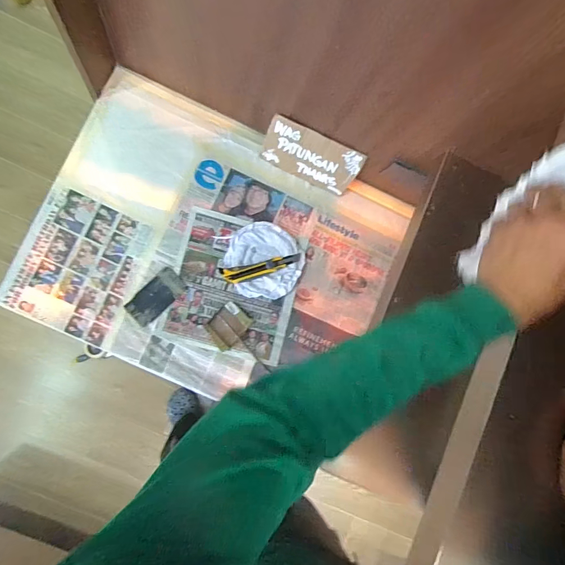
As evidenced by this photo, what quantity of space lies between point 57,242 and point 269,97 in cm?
61.5

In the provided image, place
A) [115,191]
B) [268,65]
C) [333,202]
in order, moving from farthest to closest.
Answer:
[333,202], [115,191], [268,65]

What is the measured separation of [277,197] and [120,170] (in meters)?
0.387

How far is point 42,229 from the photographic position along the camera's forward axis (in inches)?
34.13

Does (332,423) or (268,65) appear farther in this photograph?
(268,65)

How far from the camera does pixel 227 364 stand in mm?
894

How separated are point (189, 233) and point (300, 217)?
0.277 metres

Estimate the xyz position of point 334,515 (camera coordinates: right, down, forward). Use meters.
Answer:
(0.245, 1.161, 1.869)

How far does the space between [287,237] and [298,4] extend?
455 mm

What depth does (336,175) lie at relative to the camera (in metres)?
0.929

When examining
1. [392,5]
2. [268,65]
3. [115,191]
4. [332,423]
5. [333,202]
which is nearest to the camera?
[332,423]

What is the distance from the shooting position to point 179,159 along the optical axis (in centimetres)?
90.4

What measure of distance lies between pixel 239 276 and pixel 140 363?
1.078 ft

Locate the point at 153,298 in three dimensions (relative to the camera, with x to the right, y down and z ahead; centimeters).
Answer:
(-32.0, 4.2, 88.3)

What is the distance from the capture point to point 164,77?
866 millimetres

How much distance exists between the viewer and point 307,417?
354 mm

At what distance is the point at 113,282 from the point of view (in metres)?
0.879

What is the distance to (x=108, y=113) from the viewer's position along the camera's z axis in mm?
871

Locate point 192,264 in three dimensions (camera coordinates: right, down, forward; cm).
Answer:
(-22.6, -4.2, 90.0)

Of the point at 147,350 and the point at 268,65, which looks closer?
the point at 268,65

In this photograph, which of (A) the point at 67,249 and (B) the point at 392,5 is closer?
(B) the point at 392,5

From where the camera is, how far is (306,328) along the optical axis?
36.91 inches

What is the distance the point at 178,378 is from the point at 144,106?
0.665 metres
